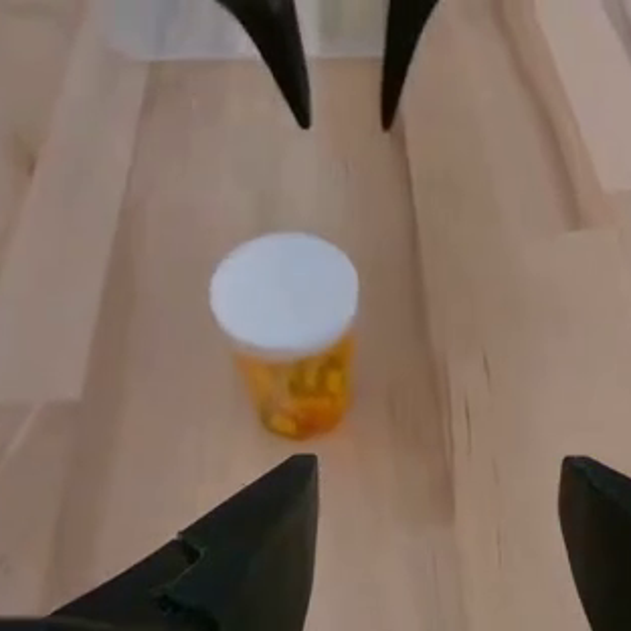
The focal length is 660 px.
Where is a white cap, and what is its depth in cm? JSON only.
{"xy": [284, 282], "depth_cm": 20.1}
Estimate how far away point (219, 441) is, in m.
0.243
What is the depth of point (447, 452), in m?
0.244
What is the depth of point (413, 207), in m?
0.311
